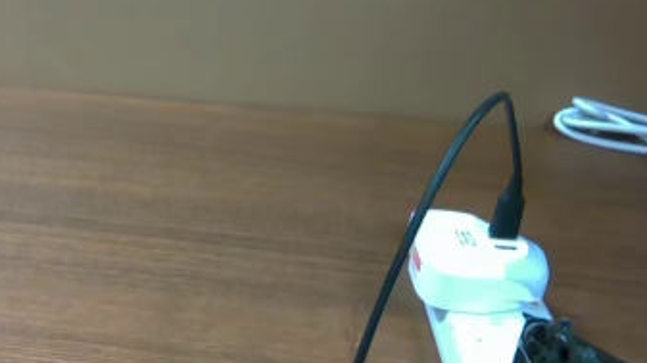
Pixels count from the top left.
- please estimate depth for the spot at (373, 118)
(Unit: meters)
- Close to 0.647 m.
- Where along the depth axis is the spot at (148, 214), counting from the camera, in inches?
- The camera is 17.5 in from the spot at (148, 214).
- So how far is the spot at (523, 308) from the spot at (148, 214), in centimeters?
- approx 24.9 cm
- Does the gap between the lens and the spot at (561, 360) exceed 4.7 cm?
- yep
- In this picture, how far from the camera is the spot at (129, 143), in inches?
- It's roughly 20.9 in from the lens.
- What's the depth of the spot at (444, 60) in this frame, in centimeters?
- Estimated at 63.8 cm.
